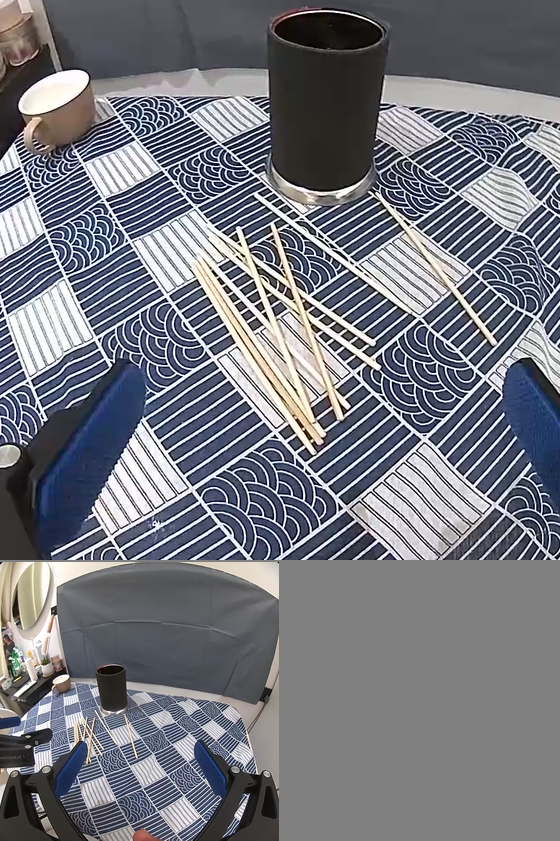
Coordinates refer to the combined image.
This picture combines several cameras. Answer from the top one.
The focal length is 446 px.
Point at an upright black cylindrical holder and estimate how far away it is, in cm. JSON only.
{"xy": [327, 104], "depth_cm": 36.1}
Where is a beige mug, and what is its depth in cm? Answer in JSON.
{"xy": [56, 107], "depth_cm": 44.3}
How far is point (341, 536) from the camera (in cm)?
24.6
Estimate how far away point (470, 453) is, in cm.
28.5
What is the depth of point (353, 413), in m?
0.306
